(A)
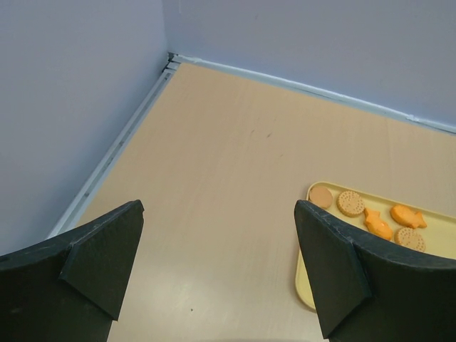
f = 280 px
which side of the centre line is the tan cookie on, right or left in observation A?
right
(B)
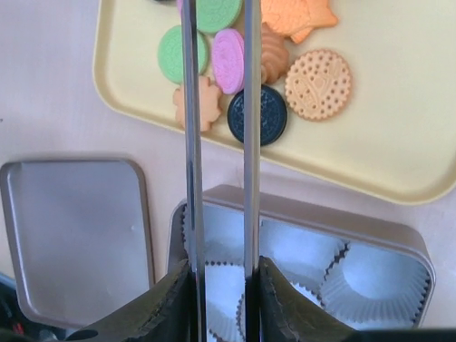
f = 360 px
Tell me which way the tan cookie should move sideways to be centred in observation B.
left
